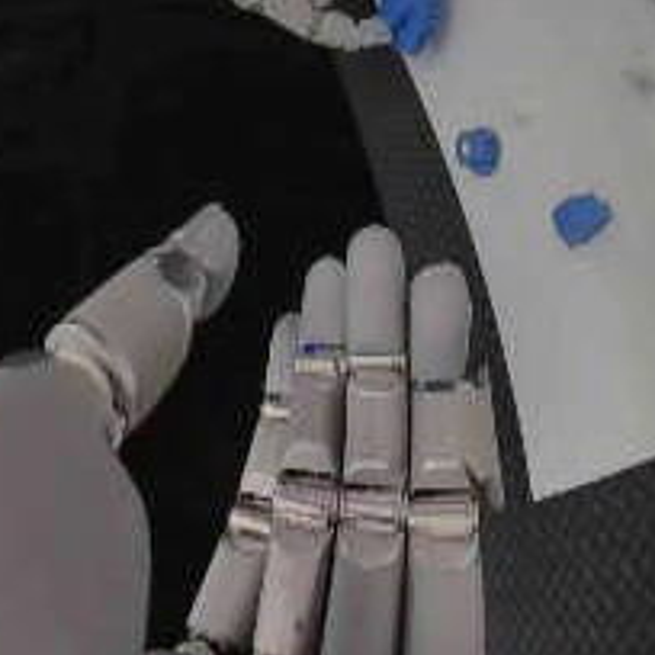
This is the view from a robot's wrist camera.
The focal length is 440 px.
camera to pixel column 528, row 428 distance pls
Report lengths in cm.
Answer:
24.9 centimetres
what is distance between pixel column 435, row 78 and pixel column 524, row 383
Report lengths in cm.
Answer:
18.0 centimetres
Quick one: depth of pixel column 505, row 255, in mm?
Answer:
264 millimetres
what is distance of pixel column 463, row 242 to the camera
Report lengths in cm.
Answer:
31.1 centimetres
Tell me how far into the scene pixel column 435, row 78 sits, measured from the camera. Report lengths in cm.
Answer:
31.5 centimetres
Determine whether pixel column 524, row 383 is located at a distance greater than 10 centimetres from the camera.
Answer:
Yes
